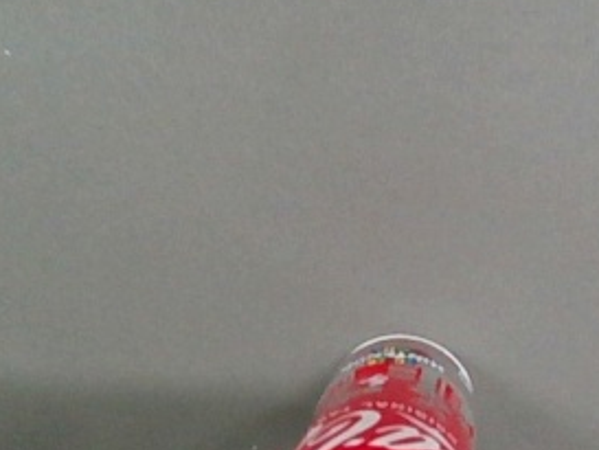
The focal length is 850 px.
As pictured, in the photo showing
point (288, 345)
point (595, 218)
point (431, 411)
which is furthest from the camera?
point (288, 345)

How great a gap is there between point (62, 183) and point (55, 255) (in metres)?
0.025

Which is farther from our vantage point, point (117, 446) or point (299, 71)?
point (117, 446)

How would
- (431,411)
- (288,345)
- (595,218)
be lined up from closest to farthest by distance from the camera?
1. (431,411)
2. (595,218)
3. (288,345)

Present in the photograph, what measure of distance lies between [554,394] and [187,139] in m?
0.152

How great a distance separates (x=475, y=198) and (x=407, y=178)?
0.024 m

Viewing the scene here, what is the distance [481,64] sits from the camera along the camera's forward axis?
0.906ft

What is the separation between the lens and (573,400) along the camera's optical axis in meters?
0.284

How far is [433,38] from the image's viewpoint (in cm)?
27.8

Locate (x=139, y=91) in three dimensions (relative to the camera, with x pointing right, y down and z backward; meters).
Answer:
(-0.050, -0.042, -0.295)

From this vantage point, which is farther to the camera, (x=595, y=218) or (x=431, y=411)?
(x=595, y=218)

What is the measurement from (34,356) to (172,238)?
66 mm

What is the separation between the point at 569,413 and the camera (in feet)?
0.934

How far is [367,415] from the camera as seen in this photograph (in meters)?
0.187

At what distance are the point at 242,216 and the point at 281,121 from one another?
34 millimetres

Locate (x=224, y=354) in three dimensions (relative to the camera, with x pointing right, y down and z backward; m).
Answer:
(-0.025, 0.045, -0.301)

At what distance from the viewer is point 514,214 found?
28.0 centimetres

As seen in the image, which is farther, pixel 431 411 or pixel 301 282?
pixel 301 282

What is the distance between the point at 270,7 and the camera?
28.5cm

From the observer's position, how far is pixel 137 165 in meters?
0.299

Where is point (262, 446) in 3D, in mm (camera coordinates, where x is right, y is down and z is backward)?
(-13, 79, -303)

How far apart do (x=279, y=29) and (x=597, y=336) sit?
0.147 metres

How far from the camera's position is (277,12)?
0.933 ft
